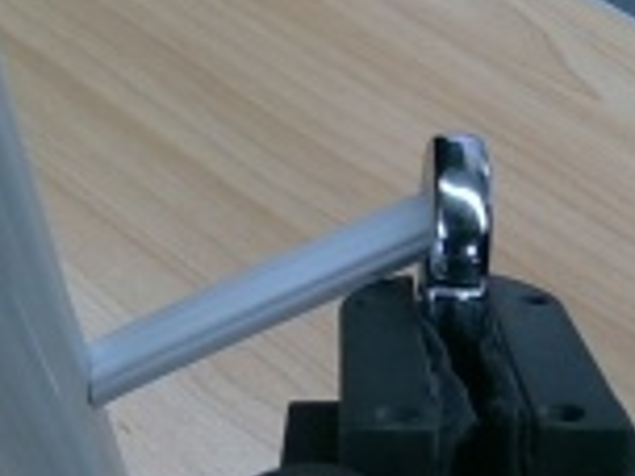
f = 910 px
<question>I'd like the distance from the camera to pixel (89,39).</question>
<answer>The camera's distance to pixel (89,39) comes out to 33.5 cm.</answer>
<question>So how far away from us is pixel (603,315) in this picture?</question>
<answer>The range from the camera to pixel (603,315) is 28.5 cm.</answer>
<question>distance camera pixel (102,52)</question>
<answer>From the lens, pixel (102,52) is about 33.3 cm away.</answer>
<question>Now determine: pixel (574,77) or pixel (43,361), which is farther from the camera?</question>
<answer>Ranking pixel (574,77) and pixel (43,361) by depth, the farther comes out as pixel (574,77).</answer>
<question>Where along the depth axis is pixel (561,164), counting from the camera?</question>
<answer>Relative to the camera, pixel (561,164) sits at a depth of 31.9 cm.</answer>
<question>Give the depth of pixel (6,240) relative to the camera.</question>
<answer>Pixel (6,240) has a depth from the camera of 8.9 cm.</answer>
